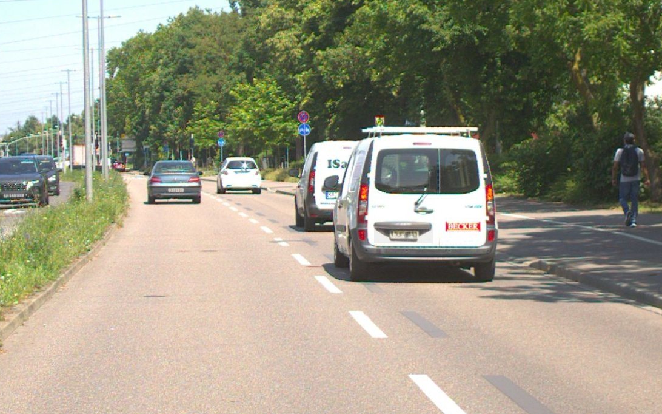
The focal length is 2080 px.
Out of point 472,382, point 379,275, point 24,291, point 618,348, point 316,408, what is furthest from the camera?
point 379,275

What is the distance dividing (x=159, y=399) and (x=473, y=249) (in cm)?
1141

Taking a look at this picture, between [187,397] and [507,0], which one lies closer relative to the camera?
[187,397]

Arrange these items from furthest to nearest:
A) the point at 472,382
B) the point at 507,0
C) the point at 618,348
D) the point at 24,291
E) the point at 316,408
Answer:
1. the point at 507,0
2. the point at 24,291
3. the point at 618,348
4. the point at 472,382
5. the point at 316,408

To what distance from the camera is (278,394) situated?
1328 cm

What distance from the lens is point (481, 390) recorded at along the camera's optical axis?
13625 mm

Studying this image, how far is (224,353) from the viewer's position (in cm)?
1603

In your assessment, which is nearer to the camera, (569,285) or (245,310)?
(245,310)

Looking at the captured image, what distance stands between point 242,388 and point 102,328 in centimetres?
499

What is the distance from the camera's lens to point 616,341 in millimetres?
17337

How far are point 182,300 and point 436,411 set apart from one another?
960 centimetres

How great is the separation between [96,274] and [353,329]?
8.83 meters

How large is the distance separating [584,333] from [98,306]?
17.6 feet

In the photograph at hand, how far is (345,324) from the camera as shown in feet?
61.5

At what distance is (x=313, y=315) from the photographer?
19811 mm

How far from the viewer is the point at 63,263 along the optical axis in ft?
76.2

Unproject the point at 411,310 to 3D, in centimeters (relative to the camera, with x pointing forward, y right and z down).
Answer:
(2048, 79, 101)

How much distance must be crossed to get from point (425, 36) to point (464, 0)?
1156cm

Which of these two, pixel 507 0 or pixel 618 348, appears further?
pixel 507 0

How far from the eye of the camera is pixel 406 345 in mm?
16694

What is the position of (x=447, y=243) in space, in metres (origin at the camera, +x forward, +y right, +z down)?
(23.86, 1.33, 0.41)

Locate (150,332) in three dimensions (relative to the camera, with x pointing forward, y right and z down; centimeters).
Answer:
(1790, -156, 108)

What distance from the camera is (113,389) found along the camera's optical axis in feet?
44.6
